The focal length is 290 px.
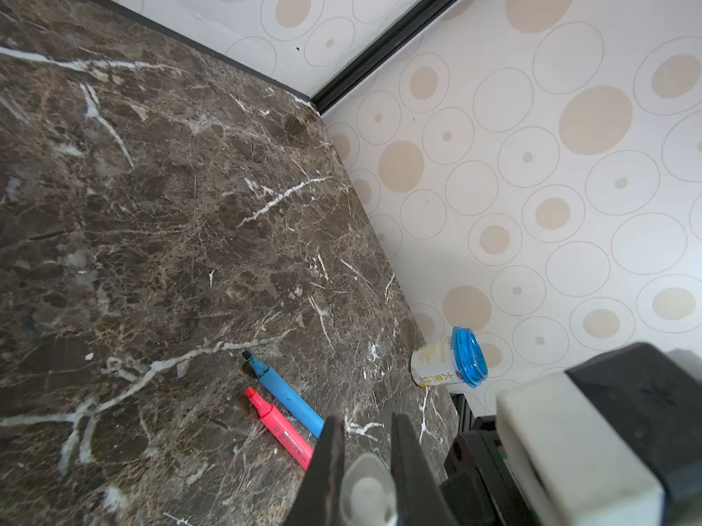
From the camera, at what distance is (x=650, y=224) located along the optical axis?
0.49 meters

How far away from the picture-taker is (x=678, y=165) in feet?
1.51

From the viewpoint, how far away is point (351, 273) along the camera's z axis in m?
0.48

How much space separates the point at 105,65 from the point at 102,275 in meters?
0.19

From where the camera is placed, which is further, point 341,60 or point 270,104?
point 341,60

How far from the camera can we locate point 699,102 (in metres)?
0.43

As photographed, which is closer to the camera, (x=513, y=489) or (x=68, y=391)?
(x=513, y=489)

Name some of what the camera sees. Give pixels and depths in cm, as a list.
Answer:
- red pen (280, 425): 25.8 cm
- yellow-and-white cup (435, 364): 49.4 cm
- blue pen (284, 393): 27.6 cm

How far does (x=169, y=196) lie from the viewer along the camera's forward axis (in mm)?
273

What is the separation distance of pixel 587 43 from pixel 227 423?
28.44 inches

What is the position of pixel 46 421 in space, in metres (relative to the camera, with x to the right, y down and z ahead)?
(-0.161, 0.078, 0.164)

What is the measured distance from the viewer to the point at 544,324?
0.60m

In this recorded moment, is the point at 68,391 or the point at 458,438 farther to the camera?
the point at 68,391

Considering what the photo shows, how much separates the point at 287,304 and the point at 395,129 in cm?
46.9

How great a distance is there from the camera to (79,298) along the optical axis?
0.20 meters

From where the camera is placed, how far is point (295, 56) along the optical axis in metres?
0.54

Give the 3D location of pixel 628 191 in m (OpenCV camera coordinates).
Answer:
(0.490, -0.118, 0.494)

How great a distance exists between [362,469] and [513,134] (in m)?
0.63
